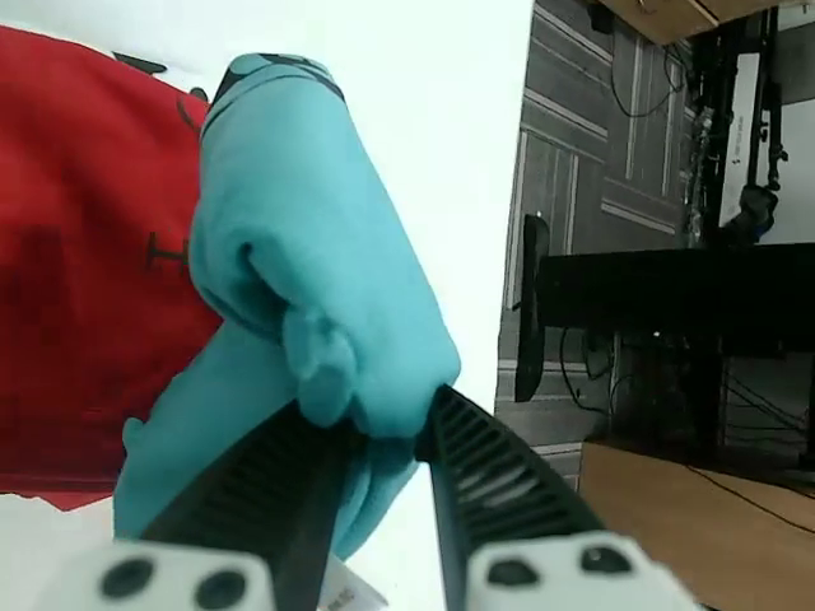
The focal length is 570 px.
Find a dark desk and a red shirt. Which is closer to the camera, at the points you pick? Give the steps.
Dark desk: at (675, 293), depth ≈ 120.1 cm
Red shirt: at (89, 255), depth ≈ 20.6 cm
Comparison: 20.6 < 120.1
Closer: red shirt
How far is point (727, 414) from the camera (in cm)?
181.5
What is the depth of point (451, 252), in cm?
38.3
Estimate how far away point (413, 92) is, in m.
0.360
